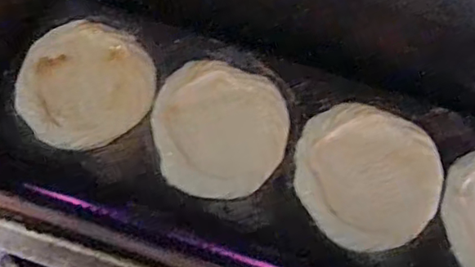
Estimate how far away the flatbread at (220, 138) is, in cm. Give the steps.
Opposite edges: (219, 60), (219, 199)
Actual size ≈ 14.1 cm
Size in the image = 199 − 60 = 139 px
Focal length ≈ 540 px
Depth = focal length × actual size ÷ size in the image = 540 × 14.1 ÷ 139 = 54.8 cm
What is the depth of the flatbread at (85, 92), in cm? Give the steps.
Opposite edges: (14, 84), (156, 84)
Actual size ≈ 14.9 cm
Size in the image = 156 − 14 = 142 px
Depth = focal length × actual size ÷ size in the image = 540 × 14.9 ÷ 142 = 56.7 cm
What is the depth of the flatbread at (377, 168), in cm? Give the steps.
Opposite edges: (293, 180), (444, 179)
Actual size ≈ 14.9 cm
Size in the image = √((444 − 293)² + (180 − 179)²) = 151 px
Depth = focal length × actual size ÷ size in the image = 540 × 14.9 ÷ 151 = 53.3 cm
